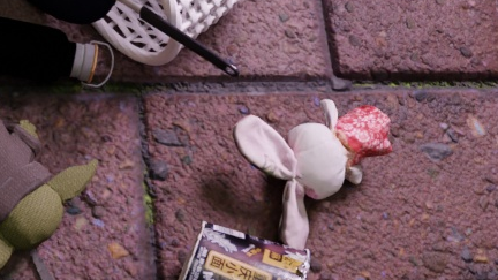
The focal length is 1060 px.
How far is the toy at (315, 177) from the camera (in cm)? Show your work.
Endpoints: (236, 144), (391, 144)
Physical span ≈ 17.1 cm
Span in pixels = 391 − 236 = 155 px
Distance from the camera = focal length × physical span / span in pixels = 1060 × 17.1 / 155 = 116.9 cm
